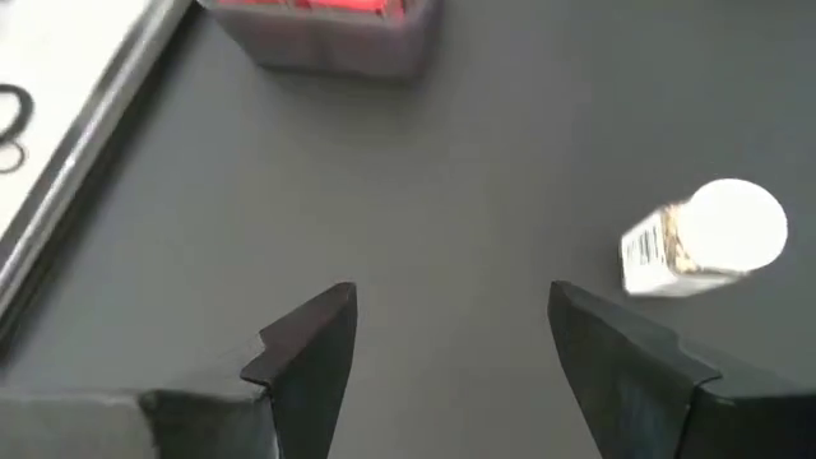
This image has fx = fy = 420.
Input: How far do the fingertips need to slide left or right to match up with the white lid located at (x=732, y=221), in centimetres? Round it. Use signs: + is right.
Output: 15
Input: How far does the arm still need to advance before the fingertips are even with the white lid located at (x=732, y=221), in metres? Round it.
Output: 0.10
